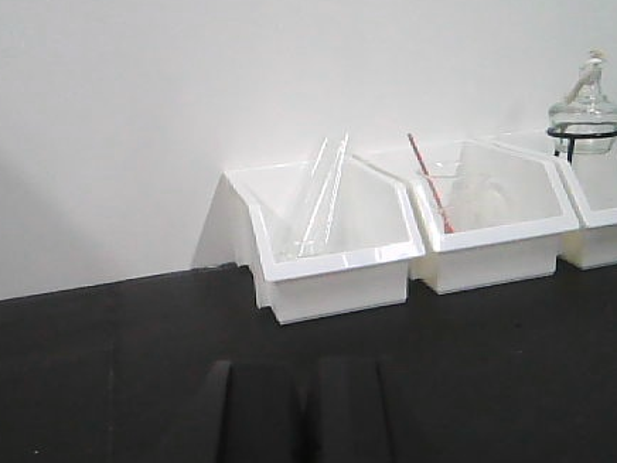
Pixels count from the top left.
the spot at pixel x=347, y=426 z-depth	9 centimetres.
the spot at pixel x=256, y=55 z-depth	78 centimetres.
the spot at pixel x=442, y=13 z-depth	82 centimetres.
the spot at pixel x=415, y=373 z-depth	54 centimetres.
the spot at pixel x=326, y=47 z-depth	80 centimetres.
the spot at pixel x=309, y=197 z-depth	81 centimetres.
